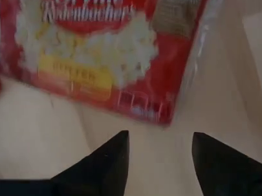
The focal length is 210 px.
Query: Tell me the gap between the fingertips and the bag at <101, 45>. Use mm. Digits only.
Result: 86
